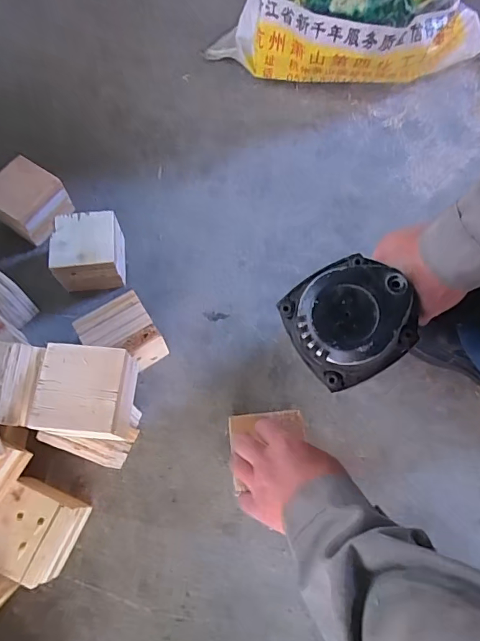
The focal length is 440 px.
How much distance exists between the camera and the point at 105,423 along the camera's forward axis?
0.464 meters

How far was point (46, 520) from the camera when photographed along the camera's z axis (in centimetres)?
51.3

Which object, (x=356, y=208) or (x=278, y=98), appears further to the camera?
(x=278, y=98)

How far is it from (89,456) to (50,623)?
0.218 metres

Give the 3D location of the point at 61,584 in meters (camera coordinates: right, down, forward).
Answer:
(-0.225, 0.332, 0.557)

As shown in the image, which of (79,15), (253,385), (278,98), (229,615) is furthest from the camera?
(79,15)

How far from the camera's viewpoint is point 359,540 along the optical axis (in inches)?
12.23

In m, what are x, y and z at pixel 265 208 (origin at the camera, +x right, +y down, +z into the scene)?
(0.044, -0.194, 0.766)

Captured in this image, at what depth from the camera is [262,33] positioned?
776mm

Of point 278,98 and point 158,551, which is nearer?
point 158,551

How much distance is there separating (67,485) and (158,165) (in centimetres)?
54.2

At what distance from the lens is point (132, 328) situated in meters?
0.586

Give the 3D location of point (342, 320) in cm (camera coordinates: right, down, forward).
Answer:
(8.6, 0.0, 37.1)

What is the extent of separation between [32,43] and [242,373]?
3.090 feet

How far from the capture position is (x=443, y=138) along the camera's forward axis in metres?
0.829

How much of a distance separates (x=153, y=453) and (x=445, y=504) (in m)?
0.400

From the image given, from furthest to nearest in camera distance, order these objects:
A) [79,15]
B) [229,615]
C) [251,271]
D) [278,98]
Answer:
[79,15], [278,98], [251,271], [229,615]

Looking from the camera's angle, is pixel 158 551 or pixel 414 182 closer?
pixel 158 551

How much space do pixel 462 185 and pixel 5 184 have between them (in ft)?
2.472

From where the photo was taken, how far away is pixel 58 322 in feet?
2.231

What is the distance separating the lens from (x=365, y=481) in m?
0.601

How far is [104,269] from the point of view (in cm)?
65.8

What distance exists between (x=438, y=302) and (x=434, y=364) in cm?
27.8
